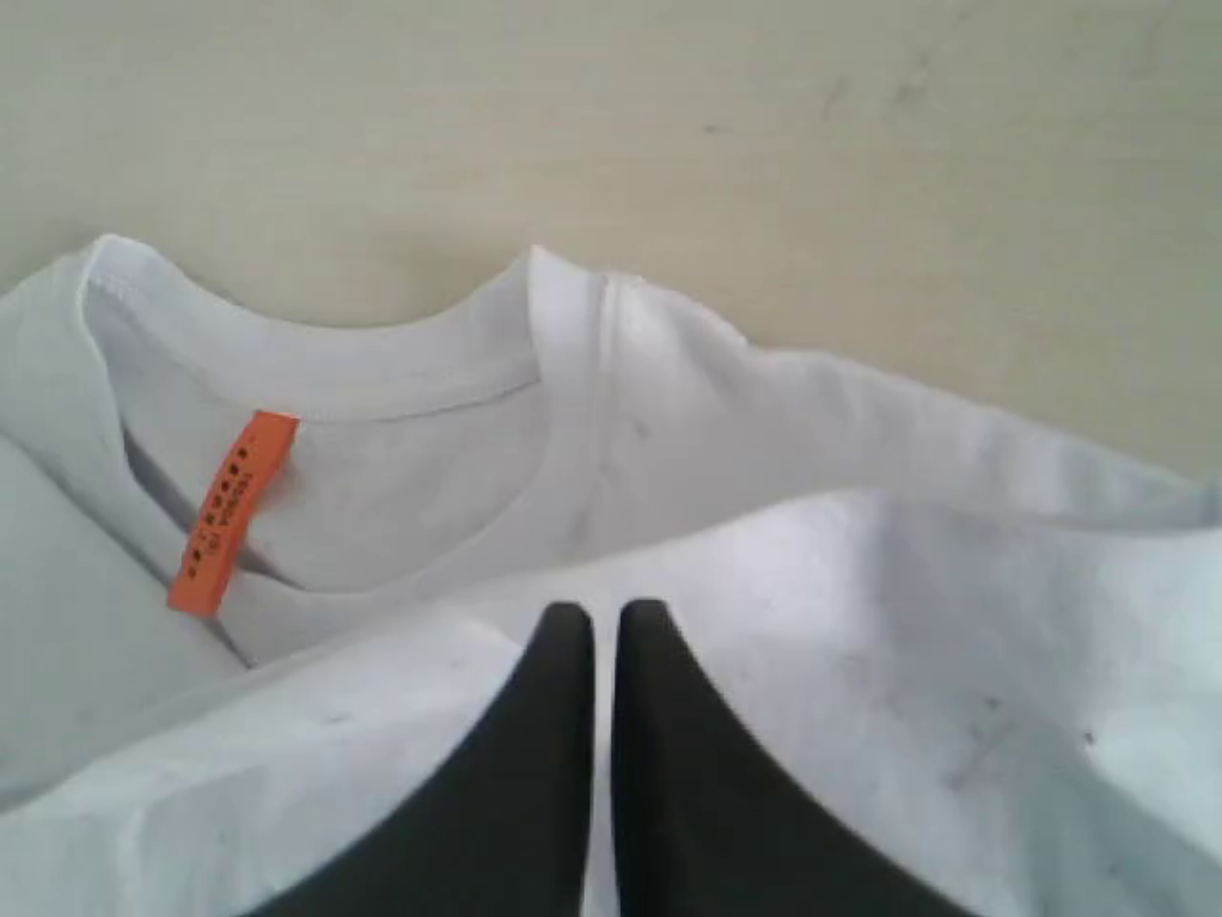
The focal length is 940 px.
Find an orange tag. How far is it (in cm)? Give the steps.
Location: (256, 457)
Edges: (185, 611), (274, 414)
Apparent size = √((274 − 185)² + (611 − 414)²) = 216 px
Physical size ≈ 5.5 cm
Depth = focal length × physical size ÷ apparent size = 940 × 5.5 ÷ 216 = 23.9 cm
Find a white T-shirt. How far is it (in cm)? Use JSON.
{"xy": [1024, 782], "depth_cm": 15.7}
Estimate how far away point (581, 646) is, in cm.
10.1
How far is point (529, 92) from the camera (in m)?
0.228
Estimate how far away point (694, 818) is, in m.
0.072
